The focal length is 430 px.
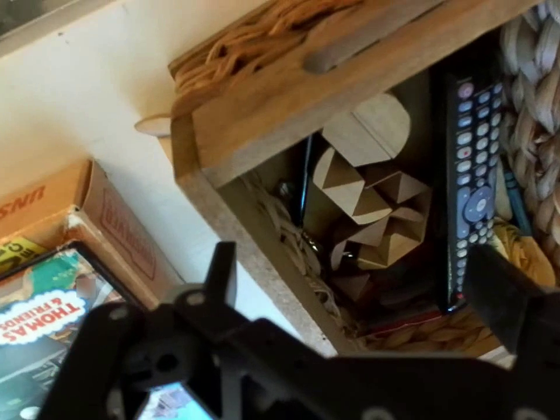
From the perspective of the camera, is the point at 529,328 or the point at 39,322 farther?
the point at 39,322

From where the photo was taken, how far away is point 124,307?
4.21 inches

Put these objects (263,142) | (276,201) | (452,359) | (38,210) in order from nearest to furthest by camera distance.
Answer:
(452,359) → (263,142) → (38,210) → (276,201)

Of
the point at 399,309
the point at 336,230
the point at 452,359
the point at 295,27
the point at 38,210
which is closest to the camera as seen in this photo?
the point at 452,359

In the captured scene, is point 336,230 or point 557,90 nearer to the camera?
point 557,90

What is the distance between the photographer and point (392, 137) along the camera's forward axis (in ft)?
0.845

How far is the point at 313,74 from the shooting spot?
0.157 metres

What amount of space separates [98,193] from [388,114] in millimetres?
170

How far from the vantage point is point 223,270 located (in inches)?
5.21

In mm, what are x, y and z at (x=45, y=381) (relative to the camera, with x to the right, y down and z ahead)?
(-147, 108, 265)

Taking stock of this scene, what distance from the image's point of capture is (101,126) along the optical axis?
243 millimetres

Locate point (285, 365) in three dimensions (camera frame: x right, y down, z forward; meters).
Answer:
(0.001, 0.031, 0.084)

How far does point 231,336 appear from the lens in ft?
0.303

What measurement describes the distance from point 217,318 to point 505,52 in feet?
0.693

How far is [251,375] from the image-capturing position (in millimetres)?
87

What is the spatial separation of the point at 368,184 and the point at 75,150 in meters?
0.178

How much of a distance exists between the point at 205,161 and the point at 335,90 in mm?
50

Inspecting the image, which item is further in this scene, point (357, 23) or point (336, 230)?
point (336, 230)

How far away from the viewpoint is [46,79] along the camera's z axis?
222mm

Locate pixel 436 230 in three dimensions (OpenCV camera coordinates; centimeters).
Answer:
(10.5, 1.4, 29.2)

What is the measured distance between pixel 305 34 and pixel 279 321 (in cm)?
25.9

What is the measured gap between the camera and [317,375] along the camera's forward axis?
0.080m

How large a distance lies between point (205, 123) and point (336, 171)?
113mm
